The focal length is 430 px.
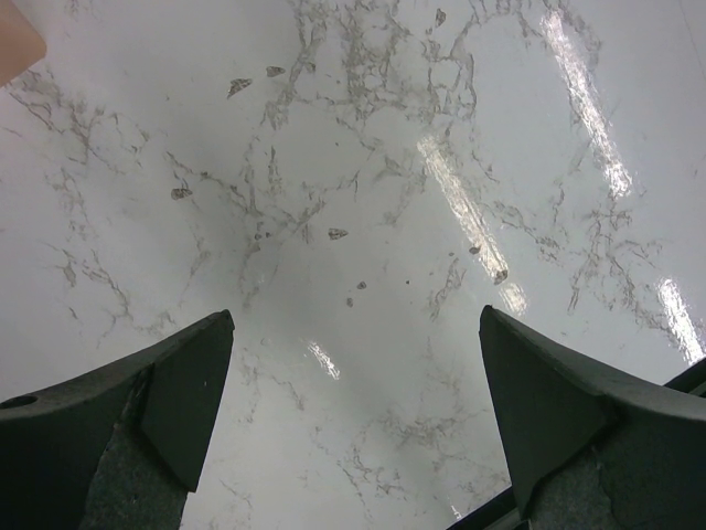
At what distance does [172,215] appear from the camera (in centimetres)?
22.8

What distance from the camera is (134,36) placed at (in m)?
0.21

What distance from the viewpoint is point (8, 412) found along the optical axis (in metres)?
0.07

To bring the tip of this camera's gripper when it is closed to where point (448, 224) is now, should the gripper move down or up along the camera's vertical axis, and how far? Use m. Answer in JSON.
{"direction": "up", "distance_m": 0.043}

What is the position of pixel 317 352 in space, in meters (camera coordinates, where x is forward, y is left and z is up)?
(0.257, 0.025, -0.051)

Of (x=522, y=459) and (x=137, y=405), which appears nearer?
(x=137, y=405)

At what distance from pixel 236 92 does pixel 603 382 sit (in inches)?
8.19

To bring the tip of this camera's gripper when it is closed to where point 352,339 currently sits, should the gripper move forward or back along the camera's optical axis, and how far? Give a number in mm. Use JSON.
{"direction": "forward", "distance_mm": 109}

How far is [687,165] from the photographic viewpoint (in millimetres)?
268

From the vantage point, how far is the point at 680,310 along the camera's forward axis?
0.952 ft

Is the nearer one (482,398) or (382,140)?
(382,140)

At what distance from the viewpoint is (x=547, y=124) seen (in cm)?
24.9

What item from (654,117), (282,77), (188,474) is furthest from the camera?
(654,117)

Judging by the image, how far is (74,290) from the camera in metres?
0.23

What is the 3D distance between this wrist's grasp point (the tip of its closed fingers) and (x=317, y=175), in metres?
0.11

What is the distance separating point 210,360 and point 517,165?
0.669ft

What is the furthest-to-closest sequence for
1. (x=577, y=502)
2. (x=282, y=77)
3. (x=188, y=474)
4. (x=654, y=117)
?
1. (x=654, y=117)
2. (x=282, y=77)
3. (x=188, y=474)
4. (x=577, y=502)

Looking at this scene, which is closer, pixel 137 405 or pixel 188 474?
pixel 137 405

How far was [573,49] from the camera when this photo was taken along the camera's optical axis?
242 mm

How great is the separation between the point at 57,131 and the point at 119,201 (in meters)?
0.04

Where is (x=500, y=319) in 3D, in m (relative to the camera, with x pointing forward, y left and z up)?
(0.129, -0.042, -0.016)

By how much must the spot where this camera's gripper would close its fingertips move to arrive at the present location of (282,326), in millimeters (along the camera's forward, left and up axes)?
(101, 42, -16)

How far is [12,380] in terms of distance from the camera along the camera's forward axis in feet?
0.76

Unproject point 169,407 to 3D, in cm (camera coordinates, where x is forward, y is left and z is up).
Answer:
(10.0, 4.4, -3.3)

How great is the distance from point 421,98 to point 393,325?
13.0 centimetres

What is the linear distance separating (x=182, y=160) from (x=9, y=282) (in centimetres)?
11.0

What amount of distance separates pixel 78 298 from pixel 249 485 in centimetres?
15.0
